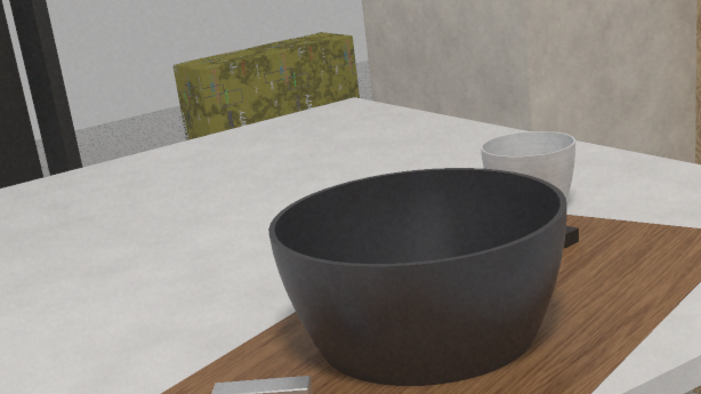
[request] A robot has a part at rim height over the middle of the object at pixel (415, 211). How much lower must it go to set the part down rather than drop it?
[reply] roughly 10.5 centimetres
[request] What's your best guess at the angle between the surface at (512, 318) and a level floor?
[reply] roughly 74 degrees
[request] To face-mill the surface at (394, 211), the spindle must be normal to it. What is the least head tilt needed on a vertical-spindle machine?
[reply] roughly 79 degrees
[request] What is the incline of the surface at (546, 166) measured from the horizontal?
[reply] roughly 85 degrees
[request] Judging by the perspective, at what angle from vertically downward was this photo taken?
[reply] roughly 73 degrees
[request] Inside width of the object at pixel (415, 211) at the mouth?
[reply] roughly 22.1 centimetres
